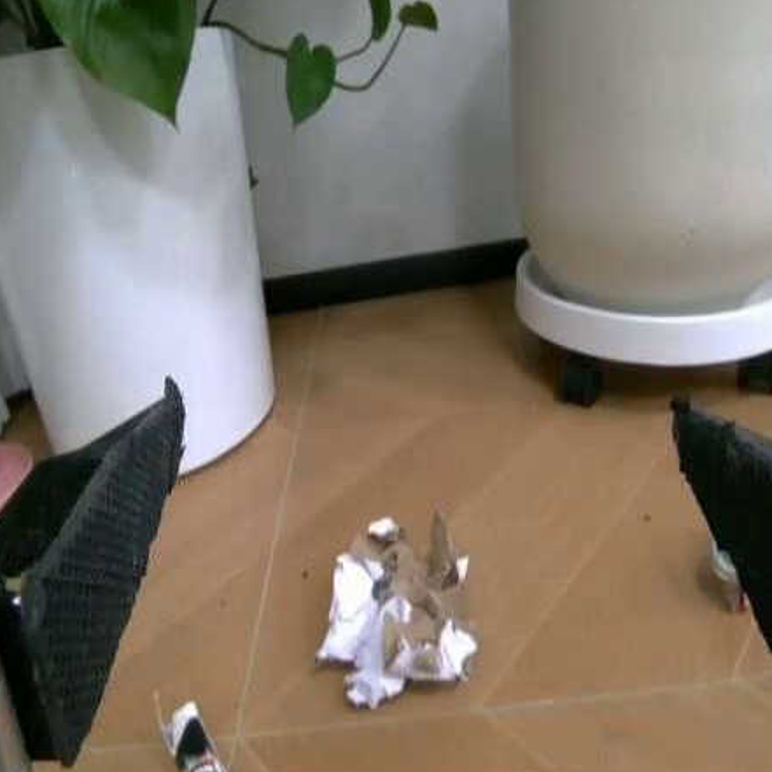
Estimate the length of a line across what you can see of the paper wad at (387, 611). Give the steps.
True size ≈ 12.0 cm
Opposite edges: (330, 618), (461, 604)
Size in pixels = √((461 − 330)² + (618 − 604)²) = 132 px
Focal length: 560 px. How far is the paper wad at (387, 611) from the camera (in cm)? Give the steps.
Distance from the camera = focal length × true size ÷ size in pixels = 560 × 12.0 ÷ 132 = 50.9 cm
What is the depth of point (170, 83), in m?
0.570
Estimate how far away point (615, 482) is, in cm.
64.8
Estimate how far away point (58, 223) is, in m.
0.653
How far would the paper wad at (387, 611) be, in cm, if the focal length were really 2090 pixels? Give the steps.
Distance from the camera = focal length × true size ÷ size in pixels = 2090 × 12.0 ÷ 132 = 190.0 cm
